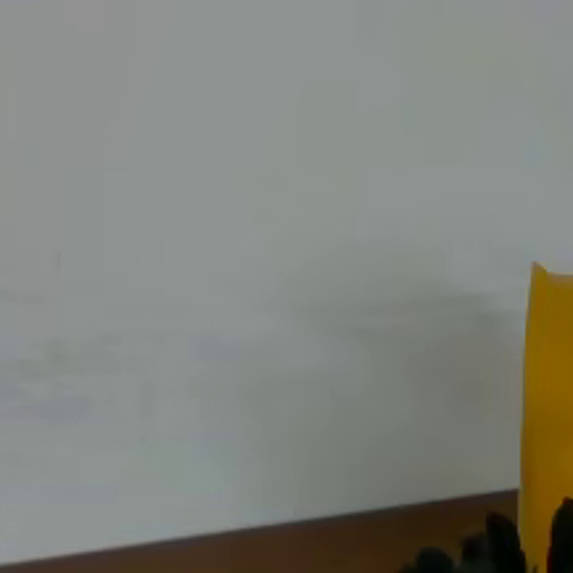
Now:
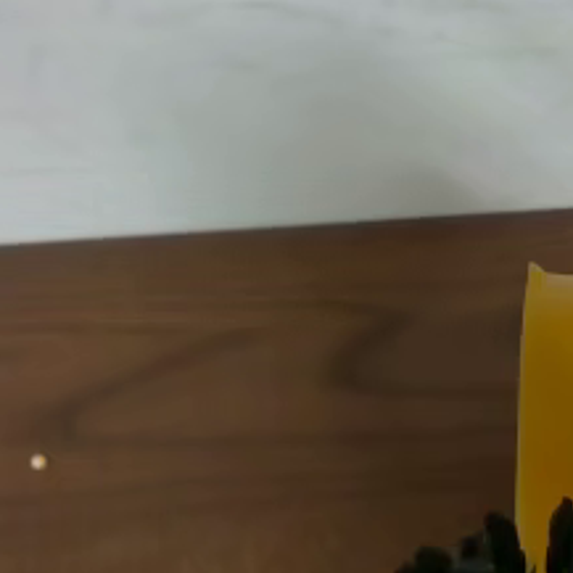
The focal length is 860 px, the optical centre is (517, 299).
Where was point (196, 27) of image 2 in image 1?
[284, 355]
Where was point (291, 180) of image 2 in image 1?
[365, 472]
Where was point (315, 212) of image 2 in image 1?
[386, 497]
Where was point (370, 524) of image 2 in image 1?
out of view
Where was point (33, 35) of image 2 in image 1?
[147, 375]
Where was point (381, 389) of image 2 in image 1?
out of view
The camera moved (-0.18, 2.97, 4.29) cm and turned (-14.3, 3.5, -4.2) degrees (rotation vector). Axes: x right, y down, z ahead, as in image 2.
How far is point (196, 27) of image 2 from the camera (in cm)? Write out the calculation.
In image 1: (284, 355)
Lens distortion: small
Corrected for the turn = (284, 355) rotated by (14.3, -3.5, 4.2) degrees = (226, 118)
Shift in y = 118 - 27 = 91 px
Pixels from centre = 118 - 299 = -181 px
Depth = (focal length · move down - pixels from centre · move ahead) / shift = (860 · 2.97 - (-181) · 4.29) / 91 = (2554.2 - (-776.49)) / 91 = 3330.69 / 91 = 36.6 cm
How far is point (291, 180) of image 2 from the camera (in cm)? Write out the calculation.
In image 1: (365, 472)
Lens distortion: small
Corrected for the turn = (365, 472) rotated by (14.3, -3.5, 4.2) degrees = (309, 243)
Shift in y = 243 - 180 = 63 px
Pixels from centre = 243 - 299 = -56 px
Depth = (focal length · move down - pixels from centre · move ahead) / shift = (860 · 2.97 - (-56) · 4.29) / 63 = (2554.2 - (-240.24)) / 63 = 2794.44 / 63 = 44.4 cm
